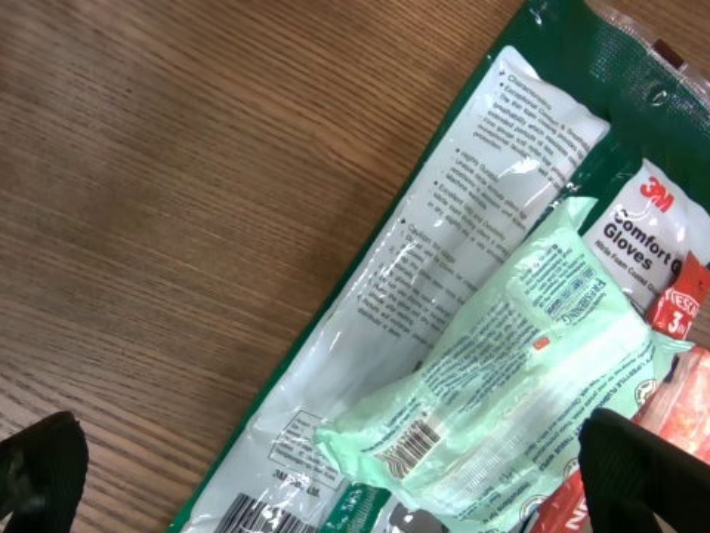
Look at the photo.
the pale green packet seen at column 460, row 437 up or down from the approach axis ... down
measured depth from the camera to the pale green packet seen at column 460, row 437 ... 0.163 metres
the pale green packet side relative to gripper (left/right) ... right
